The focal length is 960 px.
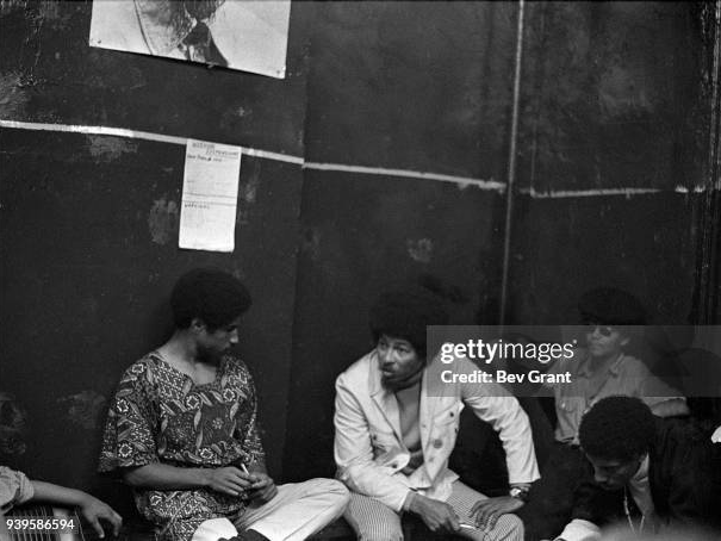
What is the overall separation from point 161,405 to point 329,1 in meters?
2.30

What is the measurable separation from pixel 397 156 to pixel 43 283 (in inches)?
76.6

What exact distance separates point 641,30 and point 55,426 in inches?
125

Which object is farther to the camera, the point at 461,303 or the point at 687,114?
the point at 461,303

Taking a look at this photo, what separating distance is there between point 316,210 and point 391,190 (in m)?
0.43

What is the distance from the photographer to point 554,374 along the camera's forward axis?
4.28 m

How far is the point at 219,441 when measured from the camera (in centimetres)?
375

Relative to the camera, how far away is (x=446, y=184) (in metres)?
5.09

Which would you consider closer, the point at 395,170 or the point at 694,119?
the point at 694,119

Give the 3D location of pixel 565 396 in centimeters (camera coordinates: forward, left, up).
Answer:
(425, -90, -55)

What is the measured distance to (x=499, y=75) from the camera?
5.19 m

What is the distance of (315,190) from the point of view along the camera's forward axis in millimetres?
4809

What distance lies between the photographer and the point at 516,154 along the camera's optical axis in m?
5.19

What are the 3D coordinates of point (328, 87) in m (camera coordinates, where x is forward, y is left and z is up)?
(4.83, 0.16, 0.92)

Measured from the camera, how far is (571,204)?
486 centimetres

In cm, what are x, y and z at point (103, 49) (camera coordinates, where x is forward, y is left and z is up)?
(394, 105, 90)

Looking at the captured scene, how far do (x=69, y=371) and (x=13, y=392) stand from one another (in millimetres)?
228

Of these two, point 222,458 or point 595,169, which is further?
point 595,169

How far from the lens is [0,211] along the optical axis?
378 cm

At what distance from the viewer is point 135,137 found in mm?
4012

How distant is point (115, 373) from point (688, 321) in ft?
7.92
